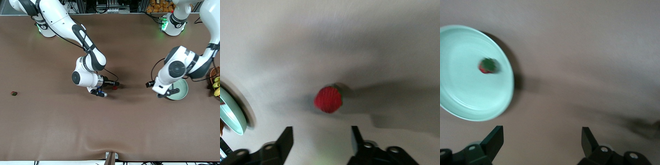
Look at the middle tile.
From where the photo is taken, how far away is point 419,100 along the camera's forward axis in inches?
4.94

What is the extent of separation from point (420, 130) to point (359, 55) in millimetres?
102

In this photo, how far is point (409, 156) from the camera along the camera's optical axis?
0.311ft

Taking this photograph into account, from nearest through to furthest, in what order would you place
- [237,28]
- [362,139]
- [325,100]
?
[362,139] → [325,100] → [237,28]

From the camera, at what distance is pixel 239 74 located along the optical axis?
306 mm

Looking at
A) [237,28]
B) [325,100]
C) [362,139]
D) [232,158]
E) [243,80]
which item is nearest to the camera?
[232,158]

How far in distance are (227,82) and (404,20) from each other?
1.427ft

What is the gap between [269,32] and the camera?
190 millimetres

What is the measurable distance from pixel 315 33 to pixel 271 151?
0.123 metres

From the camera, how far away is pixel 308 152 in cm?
29.9

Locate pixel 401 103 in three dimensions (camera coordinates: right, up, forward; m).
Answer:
(0.073, -0.022, 0.136)

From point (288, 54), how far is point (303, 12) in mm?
65

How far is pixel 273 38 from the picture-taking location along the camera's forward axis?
0.628ft

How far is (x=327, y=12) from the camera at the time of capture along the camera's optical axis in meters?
0.133

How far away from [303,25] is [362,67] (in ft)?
0.269

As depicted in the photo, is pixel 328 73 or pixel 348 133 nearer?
pixel 328 73

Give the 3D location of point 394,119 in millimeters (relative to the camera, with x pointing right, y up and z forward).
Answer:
(72, -41, 148)

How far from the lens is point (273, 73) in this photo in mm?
232

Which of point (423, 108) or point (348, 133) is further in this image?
point (348, 133)

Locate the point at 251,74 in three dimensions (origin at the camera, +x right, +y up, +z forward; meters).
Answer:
(-0.162, 0.017, 0.277)

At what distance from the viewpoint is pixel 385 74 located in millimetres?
131
